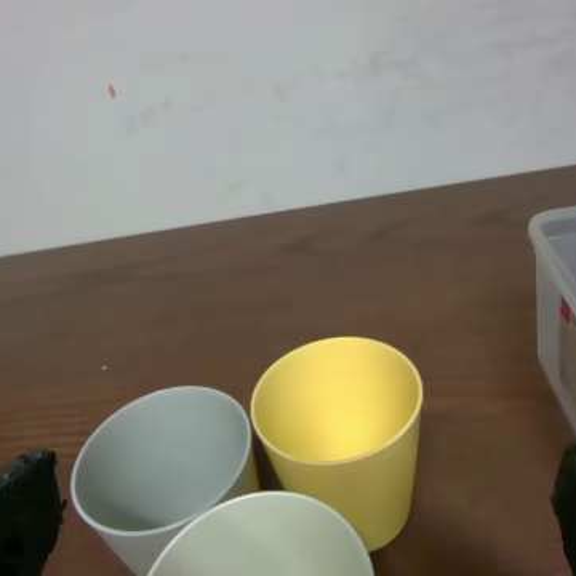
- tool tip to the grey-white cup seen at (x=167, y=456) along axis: 0.128 m.
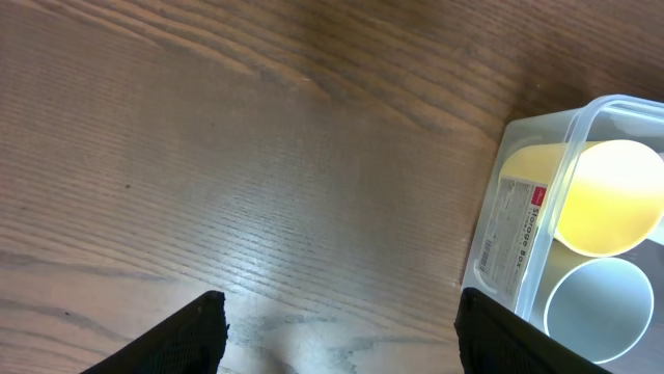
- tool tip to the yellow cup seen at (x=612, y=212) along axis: 0.126 m.
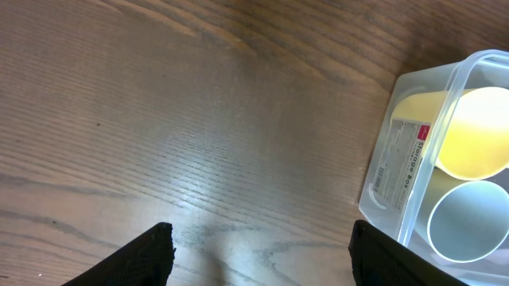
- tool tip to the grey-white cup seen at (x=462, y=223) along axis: 0.120 m.
